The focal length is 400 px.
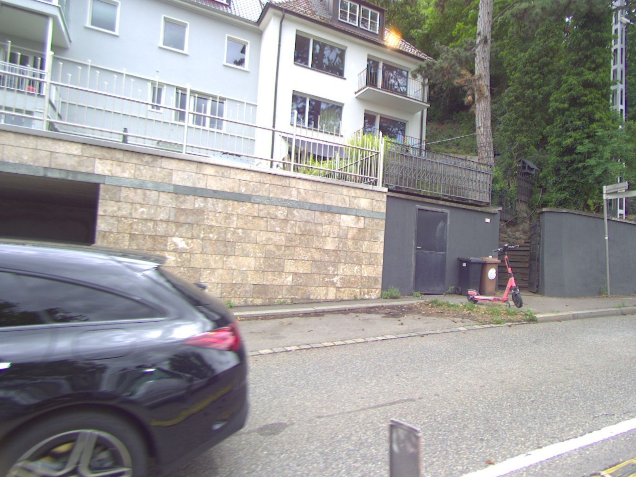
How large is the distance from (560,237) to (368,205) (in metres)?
5.41

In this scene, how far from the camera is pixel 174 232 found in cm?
723

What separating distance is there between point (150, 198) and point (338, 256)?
150 inches

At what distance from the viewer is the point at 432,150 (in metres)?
9.93

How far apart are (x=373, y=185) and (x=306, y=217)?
1.82 metres

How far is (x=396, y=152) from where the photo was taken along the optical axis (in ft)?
31.4

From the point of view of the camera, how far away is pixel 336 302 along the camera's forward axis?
8.23 metres

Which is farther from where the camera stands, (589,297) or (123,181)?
(589,297)

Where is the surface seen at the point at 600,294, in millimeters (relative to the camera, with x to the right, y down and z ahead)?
(7275, 1395, 10004)

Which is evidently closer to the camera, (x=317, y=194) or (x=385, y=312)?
(x=385, y=312)

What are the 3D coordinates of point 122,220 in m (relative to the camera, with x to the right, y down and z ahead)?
(-3.32, -0.28, 6.88)

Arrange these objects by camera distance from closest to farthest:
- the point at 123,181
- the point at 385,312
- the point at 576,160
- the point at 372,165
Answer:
the point at 123,181 < the point at 385,312 < the point at 372,165 < the point at 576,160

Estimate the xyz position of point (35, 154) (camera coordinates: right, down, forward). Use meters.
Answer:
(-4.45, -1.27, 6.43)

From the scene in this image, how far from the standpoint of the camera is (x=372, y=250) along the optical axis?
8.95 m

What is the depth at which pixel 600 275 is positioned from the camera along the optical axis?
34.4ft

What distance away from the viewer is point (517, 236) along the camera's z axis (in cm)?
1420

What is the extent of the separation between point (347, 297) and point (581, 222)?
22.7ft

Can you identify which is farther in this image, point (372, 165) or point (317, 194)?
point (372, 165)

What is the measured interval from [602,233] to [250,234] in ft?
30.7

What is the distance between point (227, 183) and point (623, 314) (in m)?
8.42

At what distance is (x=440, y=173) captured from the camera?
33.1ft

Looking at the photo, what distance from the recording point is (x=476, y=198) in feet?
34.7

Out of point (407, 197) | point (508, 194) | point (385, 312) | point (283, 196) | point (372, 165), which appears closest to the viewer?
point (385, 312)
